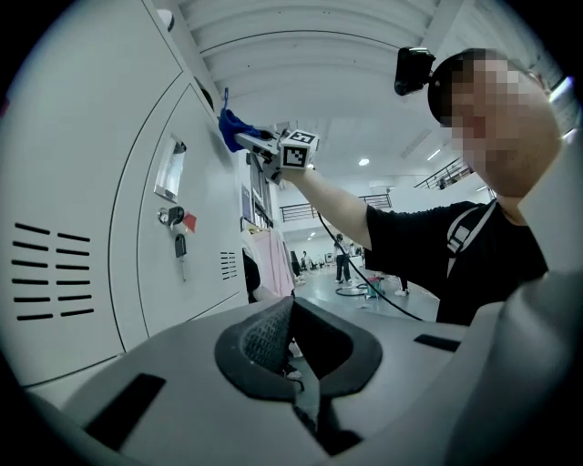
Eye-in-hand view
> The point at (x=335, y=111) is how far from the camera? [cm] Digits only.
100.1
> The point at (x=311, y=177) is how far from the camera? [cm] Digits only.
33.6
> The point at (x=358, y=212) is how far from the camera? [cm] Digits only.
33.8
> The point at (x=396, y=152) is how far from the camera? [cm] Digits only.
436.9
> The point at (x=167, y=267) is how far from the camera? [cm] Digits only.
13.2
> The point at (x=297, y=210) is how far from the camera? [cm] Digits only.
559.9
